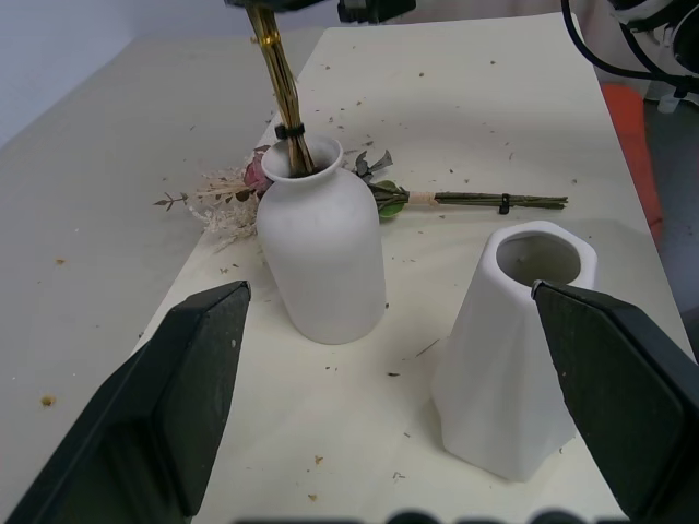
Query: Tell me whether the surface at 398,114 is closer to the camera than the surface at 62,417. Write 1 for yes and 0 for no.
Result: 0
Query: Which sits in front relative to the camera, the surface at 640,293 or the surface at 579,86?
Result: The surface at 640,293
Query: In this picture, how far from the camera is the surface at 122,238?
Result: 41.5 centimeters
Query: Can you tell how far the surface at 205,472 is from the camera?
Result: 7.4 centimeters
Query: Depth reading at the surface at 317,287?
Result: 25.8 centimeters
Query: Let me check the distance from the surface at 122,238 to the surface at 317,287.
Result: 25.9 centimeters
